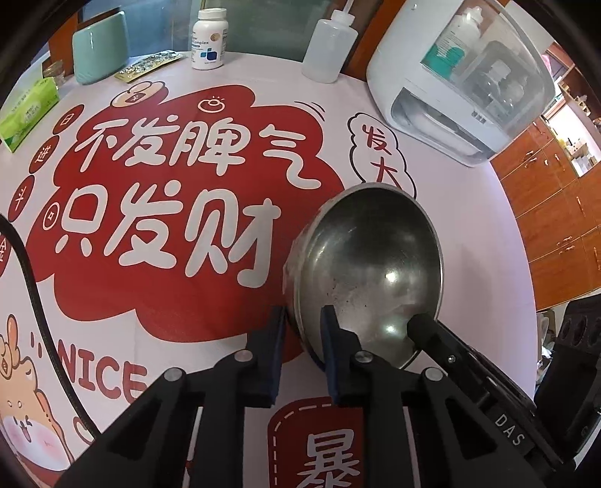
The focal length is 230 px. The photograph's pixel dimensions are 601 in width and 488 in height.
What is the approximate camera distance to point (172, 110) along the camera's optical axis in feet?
0.643

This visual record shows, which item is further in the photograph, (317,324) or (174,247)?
(174,247)

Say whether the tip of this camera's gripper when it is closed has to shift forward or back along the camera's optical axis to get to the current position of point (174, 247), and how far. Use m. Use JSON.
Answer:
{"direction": "forward", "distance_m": 0.022}

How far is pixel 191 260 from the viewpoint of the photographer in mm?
153

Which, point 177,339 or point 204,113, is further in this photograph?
point 204,113

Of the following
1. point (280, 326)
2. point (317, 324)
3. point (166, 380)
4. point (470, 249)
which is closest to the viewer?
point (166, 380)

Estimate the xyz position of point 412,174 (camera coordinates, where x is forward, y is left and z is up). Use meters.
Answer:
(0.256, -0.145, 0.102)

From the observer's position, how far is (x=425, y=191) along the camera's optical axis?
0.252m

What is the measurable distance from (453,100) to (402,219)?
0.733ft

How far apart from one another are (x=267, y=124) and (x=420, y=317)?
23.2 centimetres

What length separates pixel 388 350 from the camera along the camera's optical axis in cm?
13.2

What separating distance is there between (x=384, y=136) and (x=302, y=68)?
0.175 m

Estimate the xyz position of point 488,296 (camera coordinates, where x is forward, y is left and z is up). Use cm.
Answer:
(22.7, -25.4, -5.6)

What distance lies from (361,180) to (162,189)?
19.0 centimetres

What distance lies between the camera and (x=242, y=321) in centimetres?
14.8

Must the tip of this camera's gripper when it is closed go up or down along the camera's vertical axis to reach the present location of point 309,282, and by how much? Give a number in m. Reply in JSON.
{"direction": "up", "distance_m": 0.019}

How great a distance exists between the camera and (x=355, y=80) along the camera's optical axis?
323mm

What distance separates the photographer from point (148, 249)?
0.145 metres

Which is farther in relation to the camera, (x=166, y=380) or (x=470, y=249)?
(x=470, y=249)

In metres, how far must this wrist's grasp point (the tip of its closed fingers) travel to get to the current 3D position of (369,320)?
0.048

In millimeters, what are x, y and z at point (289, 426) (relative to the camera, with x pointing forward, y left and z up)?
(129, 7, -121)

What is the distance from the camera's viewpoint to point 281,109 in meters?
0.235

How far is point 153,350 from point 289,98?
0.306m

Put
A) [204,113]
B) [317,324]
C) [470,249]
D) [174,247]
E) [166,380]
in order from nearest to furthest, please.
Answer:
[166,380] → [317,324] → [174,247] → [204,113] → [470,249]

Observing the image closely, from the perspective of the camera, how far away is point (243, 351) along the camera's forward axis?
81 millimetres

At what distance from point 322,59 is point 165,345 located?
1.291ft

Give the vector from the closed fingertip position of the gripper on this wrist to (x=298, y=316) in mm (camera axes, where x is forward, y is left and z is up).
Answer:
(-27, 0, 6)
